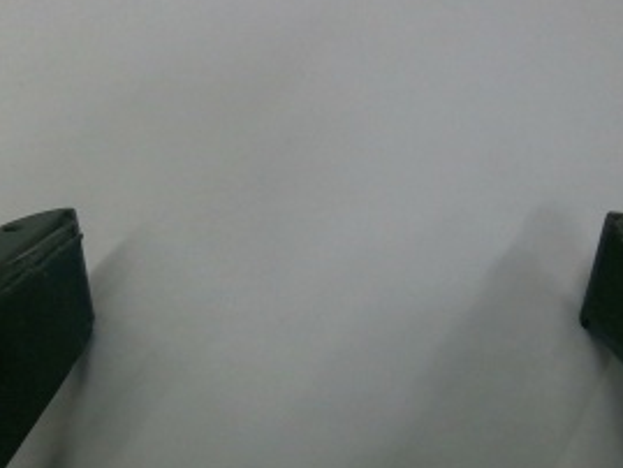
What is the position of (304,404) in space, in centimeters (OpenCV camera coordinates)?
(-0.2, 3.8, 11.0)

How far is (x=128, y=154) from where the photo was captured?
0.431ft

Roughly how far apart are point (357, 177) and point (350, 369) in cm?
4.9

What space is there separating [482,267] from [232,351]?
2.48 inches

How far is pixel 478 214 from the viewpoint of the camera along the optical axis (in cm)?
12.8

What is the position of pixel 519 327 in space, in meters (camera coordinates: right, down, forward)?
(0.049, 0.022, 0.118)

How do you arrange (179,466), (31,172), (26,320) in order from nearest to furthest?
1. (26,320)
2. (179,466)
3. (31,172)

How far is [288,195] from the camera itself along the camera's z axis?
12.8 centimetres

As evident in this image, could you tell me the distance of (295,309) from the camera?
0.385ft

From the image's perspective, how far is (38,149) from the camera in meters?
0.131

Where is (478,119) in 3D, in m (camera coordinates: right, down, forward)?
(0.046, -0.031, 0.139)

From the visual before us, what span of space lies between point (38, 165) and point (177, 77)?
44 mm

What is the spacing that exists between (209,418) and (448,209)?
0.249 feet

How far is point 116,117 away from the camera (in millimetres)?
136

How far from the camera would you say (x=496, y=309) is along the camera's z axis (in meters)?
0.119

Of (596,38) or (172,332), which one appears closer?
(172,332)

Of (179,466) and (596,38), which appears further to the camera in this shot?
(596,38)

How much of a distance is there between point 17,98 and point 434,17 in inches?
4.83

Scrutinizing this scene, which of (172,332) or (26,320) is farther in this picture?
(172,332)

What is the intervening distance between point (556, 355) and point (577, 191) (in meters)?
0.044

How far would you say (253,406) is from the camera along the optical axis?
0.359ft

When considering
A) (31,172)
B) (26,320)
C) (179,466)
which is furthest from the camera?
(31,172)

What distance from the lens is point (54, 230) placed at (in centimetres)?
8.3
